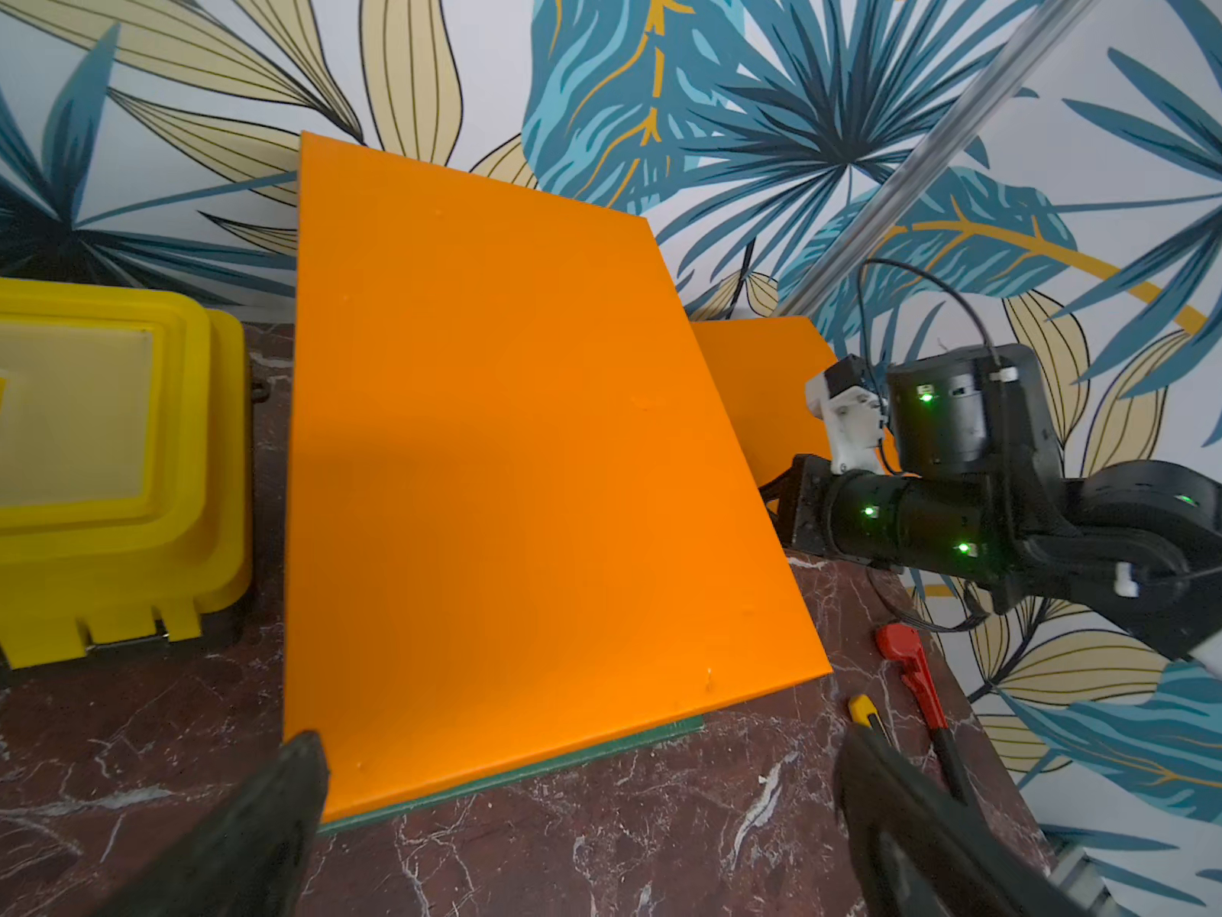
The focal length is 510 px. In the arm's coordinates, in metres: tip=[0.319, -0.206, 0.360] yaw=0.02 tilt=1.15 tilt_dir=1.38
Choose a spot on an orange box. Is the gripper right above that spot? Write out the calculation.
Orange box: at (544, 594)
Going straight down, the gripper lands at: (441, 800)
Offset right in the image ≈ 0.032 m
Offset up in the image ≈ 0.072 m
Image right, in the arm's axes = (cos(yaw), sin(yaw)) = (cos(0.02), sin(0.02)) = (1.000, 0.020)
Image up, in the arm's axes = (-sin(yaw), cos(yaw)) = (-0.020, 1.000)
Move = offset right × image right + offset up × image up = 0.032 × (1.000, 0.020) + 0.072 × (-0.020, 1.000) = (0.031, 0.073) m
Target = tip + move = (0.319, -0.206) + (0.031, 0.073) = (0.350, -0.133) m
Length of the move = √(0.031² + 0.073²) = 0.079 m
Lined up (within 0.02 m)? 0.079 ≥ 0.02, so no
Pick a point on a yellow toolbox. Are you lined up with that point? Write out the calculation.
Yellow toolbox: at (50, 409)
Going straight down, the gripper lands at: (441, 800)
Offset right in the image ≈ -0.191 m
Offset up in the image ≈ 0.142 m
Image right, in the arm's axes = (cos(yaw), sin(yaw)) = (cos(0.02), sin(0.02)) = (1.000, 0.020)
Image up, in the arm's axes = (-sin(yaw), cos(yaw)) = (-0.020, 1.000)
Move = offset right × image right + offset up × image up = -0.191 × (1.000, 0.020) + 0.142 × (-0.020, 1.000) = (-0.194, 0.138) m
Target = tip + move = (0.319, -0.206) + (-0.194, 0.138) = (0.125, -0.068) m
Length of the move = √((-0.194)² + 0.138²) = 0.238 m
Lined up (within 0.02 m)? 0.238 ≥ 0.02, so no
